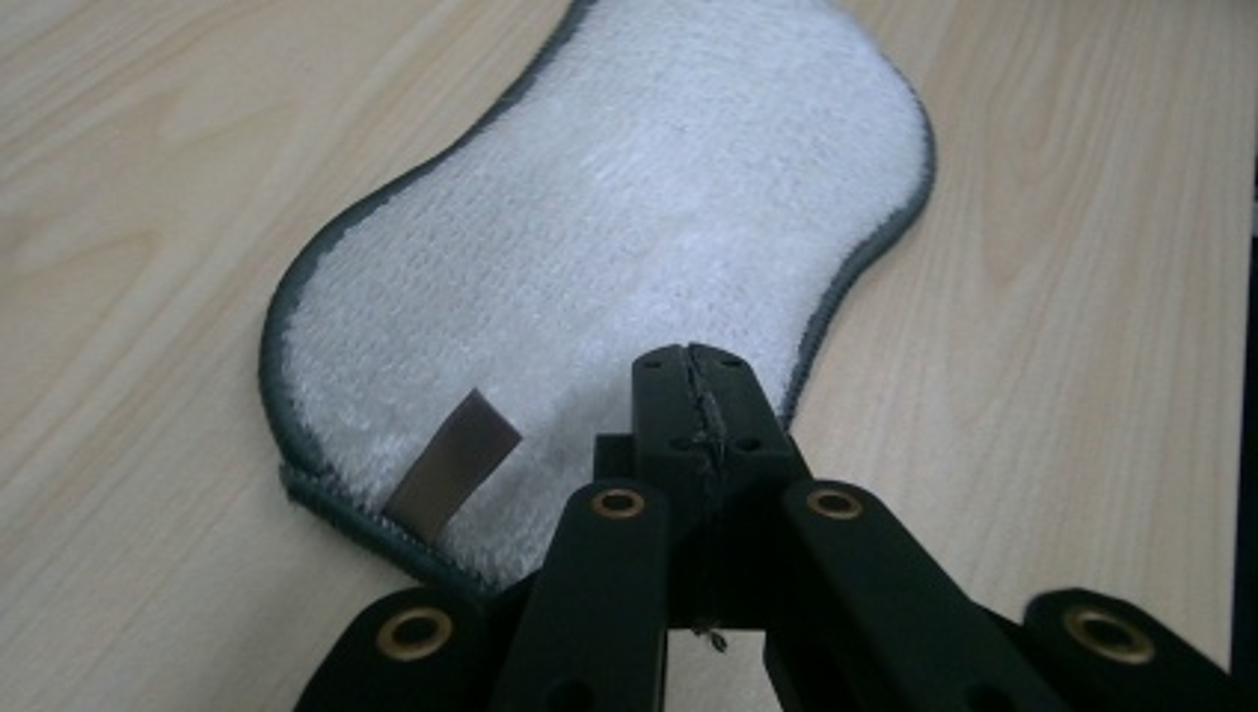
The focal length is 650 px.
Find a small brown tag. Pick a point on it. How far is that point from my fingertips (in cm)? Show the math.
Where the fingertips would meet: at (684, 399), depth ≈ 11.4 cm
Small brown tag: at (473, 440), depth ≈ 12.2 cm
Ahead = object depth − fingertip depth = 12.2 − 11.4 = 0.8 cm
Right of the fingertips ≈ -3.9 cm
Down from the fingertips ≈ 0.8 cm
Distance = √(ahead² + right² + down²) = √(0.8² + (-3.9)² + 0.8²) = 4.1 cm
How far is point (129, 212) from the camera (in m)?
0.13
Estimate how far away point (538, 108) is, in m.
0.16
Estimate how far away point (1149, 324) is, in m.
0.17
